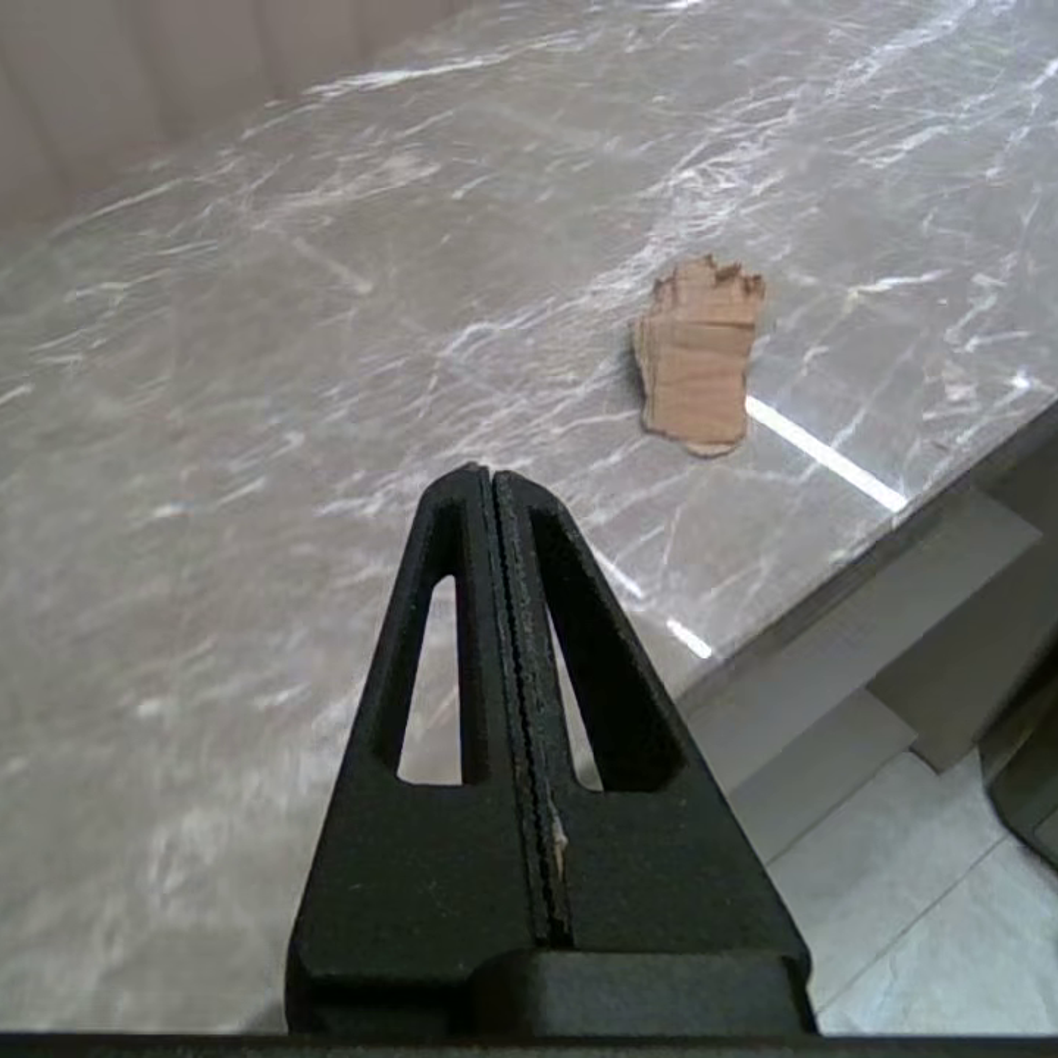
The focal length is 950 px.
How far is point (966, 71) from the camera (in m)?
0.555
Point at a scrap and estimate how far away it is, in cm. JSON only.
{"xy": [700, 351], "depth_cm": 41.5}
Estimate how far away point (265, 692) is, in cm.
35.7
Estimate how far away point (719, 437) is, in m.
0.406
